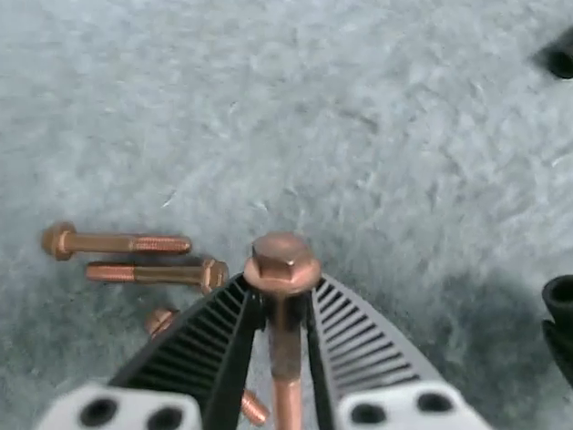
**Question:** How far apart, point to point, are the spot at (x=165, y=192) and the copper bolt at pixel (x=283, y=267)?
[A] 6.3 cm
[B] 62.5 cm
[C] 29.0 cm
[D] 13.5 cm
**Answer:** [D]

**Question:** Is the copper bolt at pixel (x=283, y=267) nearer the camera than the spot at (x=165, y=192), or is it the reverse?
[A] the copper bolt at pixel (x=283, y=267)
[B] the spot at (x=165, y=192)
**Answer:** [A]

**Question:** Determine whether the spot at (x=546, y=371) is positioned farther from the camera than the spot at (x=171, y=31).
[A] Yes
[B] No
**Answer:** [B]

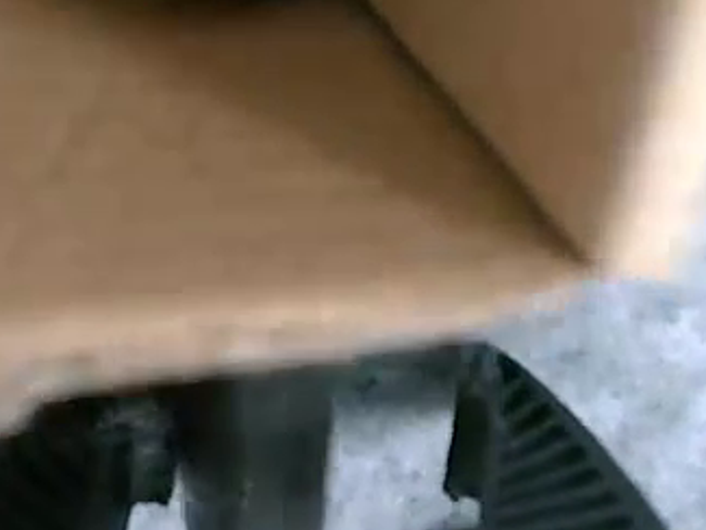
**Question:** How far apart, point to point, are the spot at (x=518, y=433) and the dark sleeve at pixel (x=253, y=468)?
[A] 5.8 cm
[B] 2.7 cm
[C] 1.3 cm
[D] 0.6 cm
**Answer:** [B]

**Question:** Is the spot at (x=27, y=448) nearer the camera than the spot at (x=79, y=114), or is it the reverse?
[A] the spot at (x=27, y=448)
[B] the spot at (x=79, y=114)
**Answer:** [B]

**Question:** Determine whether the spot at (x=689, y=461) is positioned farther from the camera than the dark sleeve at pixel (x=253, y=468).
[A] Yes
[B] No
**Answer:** [A]

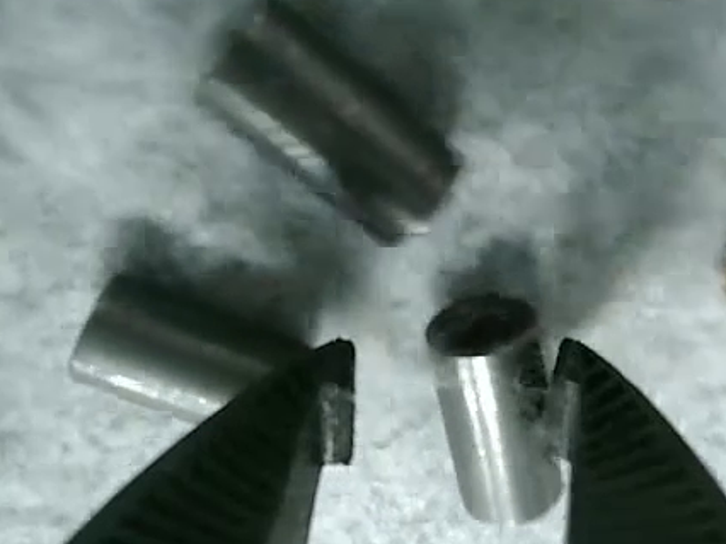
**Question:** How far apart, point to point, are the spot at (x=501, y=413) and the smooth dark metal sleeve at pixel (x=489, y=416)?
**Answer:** 0.2 cm

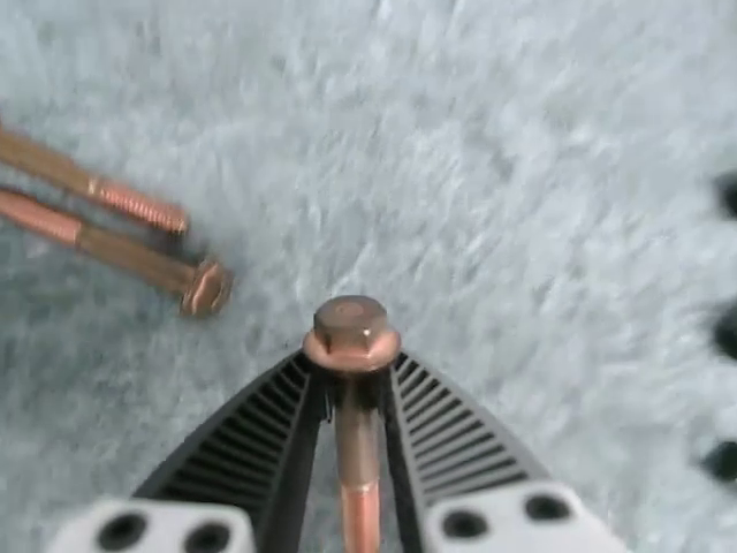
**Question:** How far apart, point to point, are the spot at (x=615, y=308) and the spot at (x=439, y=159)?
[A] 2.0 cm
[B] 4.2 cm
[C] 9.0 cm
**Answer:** [C]

